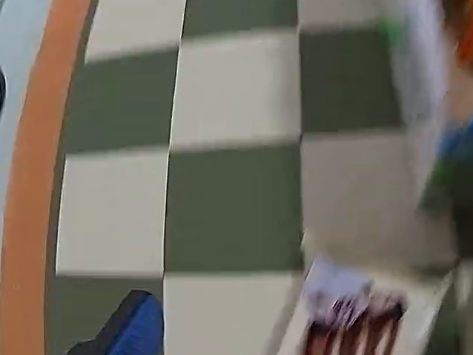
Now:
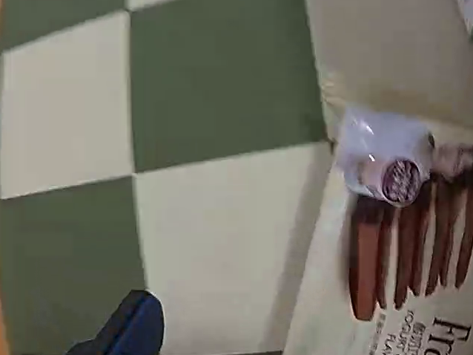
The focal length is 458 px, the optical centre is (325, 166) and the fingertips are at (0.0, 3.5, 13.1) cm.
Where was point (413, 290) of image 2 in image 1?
out of view
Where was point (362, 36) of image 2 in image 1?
[338, 197]
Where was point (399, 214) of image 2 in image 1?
[341, 332]
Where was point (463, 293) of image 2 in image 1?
out of view
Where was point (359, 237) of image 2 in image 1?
[312, 344]
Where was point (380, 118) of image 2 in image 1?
[336, 267]
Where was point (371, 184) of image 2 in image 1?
[322, 313]
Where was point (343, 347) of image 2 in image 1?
out of view
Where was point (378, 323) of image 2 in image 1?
out of view
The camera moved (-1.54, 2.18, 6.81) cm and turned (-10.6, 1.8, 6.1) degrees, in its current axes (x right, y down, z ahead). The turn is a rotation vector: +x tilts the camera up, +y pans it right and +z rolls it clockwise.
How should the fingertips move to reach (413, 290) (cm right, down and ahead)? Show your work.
Match in image 1: out of view, so can't triangulate
Depth ≈ 13.2 cm
Right of the camera = (x - centre x) * depth / focal length = (413 - 325) * 13.2 / 458 = 2.5 cm
Down from the camera = (y - centre y) * depth / focal length = (290 - 166) * 13.2 / 458 = 3.6 cm
Offset = (right, down, depth) - fingertips = (2.5, 3.6, 13.2) - (0.0, 3.5, 13.1) = (2.5, 0.1, 0.1) cm
Between the fingers? maybe
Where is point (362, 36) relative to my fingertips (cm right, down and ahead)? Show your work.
Match in image 1: (338, 197)
Lens distortion: small
With the camera's turn undone = (338, 197) rotated by (10.6, -1.8, -6.1) degrees = (322, 111)
Parallax in y = 111 - 36 = 75 px
Pixels from centre = 111 - 166 = -55 px
Depth = (focal length * move down - pixels from centre * move ahead) / parallax = (458 * 2.18 - (-55) * 6.81) / 75 = (998.44 - (-374.55)) / 75 = 1372.99 / 75 = 18.3 cm
Right of the camera ≈ 1.6 cm
Down from the camera ≈ -5.4 cm
Offset = (right, down, depth) - fingertips = (1.6, -5.4, 18.3) - (0.0, 3.5, 13.1) = (1.6, -8.9, 5.2) cm
Between the fingers? no
